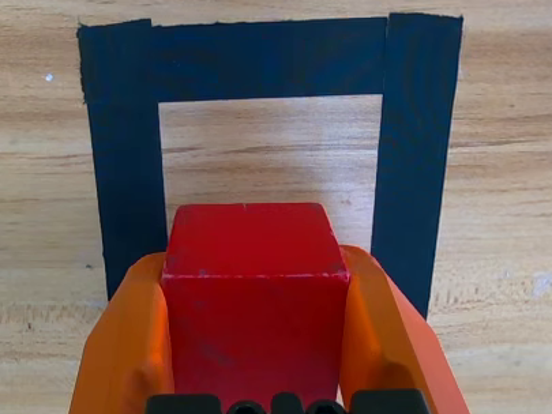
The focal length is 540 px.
> I'd like the distance from the camera to pixel (470, 113). Measure in mm. Tell me briefly.
Roughly 158 mm from the viewpoint.
> am i right that pixel (136, 312) is further from camera than the tape rectangle at (130, 154)
no
> Estimate how far from the lens the red cube at (255, 304) is. Measure in mm. Tell me briefly.
About 116 mm.
> How far off is pixel (191, 17) from whoever took this picture, in mm? Tell me briefly.
Maybe 144 mm.
> When you look at this picture and think about how far things are from the camera, which would you say is nearer, pixel (41, 18) or pixel (412, 174)? Answer in a sentence.
That's pixel (41, 18).
> Let me know the depth of pixel (398, 3). Measure in mm. Answer in a sentence.
That's 148 mm.
> What is the depth value of pixel (442, 292), in mm? Answer in a sentence.
Its depth is about 173 mm.
